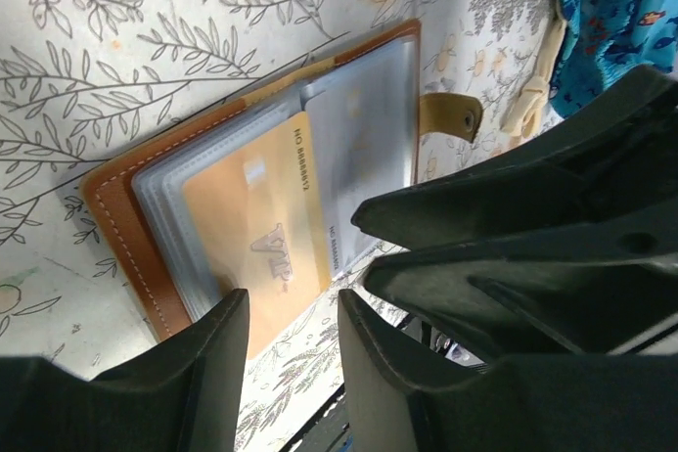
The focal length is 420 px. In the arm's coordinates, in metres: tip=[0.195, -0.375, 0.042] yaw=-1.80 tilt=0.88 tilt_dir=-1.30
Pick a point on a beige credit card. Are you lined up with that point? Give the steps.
Beige credit card: at (253, 203)
Going straight down, the gripper lands at: (264, 275)
Gap right in the image ≈ -0.003 m
Gap up in the image ≈ 0.031 m
Image right, in the arm's axes = (cos(yaw), sin(yaw)) = (cos(-1.80), sin(-1.80)) = (-0.227, -0.974)
Image up, in the arm's axes = (-sin(yaw), cos(yaw)) = (0.974, -0.227)
Move = gap right × image right + gap up × image up = -0.003 × (-0.227, -0.974) + 0.031 × (0.974, -0.227) = (0.031, -0.004) m
Goal = tip + move = (0.195, -0.375) + (0.031, -0.004) = (0.226, -0.379) m
Distance to move = √(0.031² + (-0.004)²) = 0.031 m
Lined up (within 0.02 m)? 0.031 ≥ 0.02, so no
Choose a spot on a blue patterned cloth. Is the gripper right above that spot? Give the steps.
Blue patterned cloth: at (625, 33)
Going straight down, the gripper lands at: (264, 275)
Gap right in the image ≈ 0.369 m
Gap up in the image ≈ 0.076 m
Image right, in the arm's axes = (cos(yaw), sin(yaw)) = (cos(-1.80), sin(-1.80)) = (-0.227, -0.974)
Image up, in the arm's axes = (-sin(yaw), cos(yaw)) = (0.974, -0.227)
Move = gap right × image right + gap up × image up = 0.369 × (-0.227, -0.974) + 0.076 × (0.974, -0.227) = (-0.010, -0.377) m
Goal = tip + move = (0.195, -0.375) + (-0.010, -0.377) = (0.185, -0.752) m
Distance to move = √((-0.010)² + (-0.377)²) = 0.377 m
Lined up (within 0.02 m)? 0.377 ≥ 0.02, so no
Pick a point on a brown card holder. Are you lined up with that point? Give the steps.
Brown card holder: at (449, 112)
Going straight down, the gripper lands at: (264, 275)
Gap right in the image ≈ 0.118 m
Gap up in the image ≈ 0.045 m
Image right, in the arm's axes = (cos(yaw), sin(yaw)) = (cos(-1.80), sin(-1.80)) = (-0.227, -0.974)
Image up, in the arm's axes = (-sin(yaw), cos(yaw)) = (0.974, -0.227)
Move = gap right × image right + gap up × image up = 0.118 × (-0.227, -0.974) + 0.045 × (0.974, -0.227) = (0.017, -0.125) m
Goal = tip + move = (0.195, -0.375) + (0.017, -0.125) = (0.212, -0.500) m
Distance to move = √(0.017² + (-0.125)²) = 0.126 m
Lined up (within 0.02 m)? 0.126 ≥ 0.02, so no
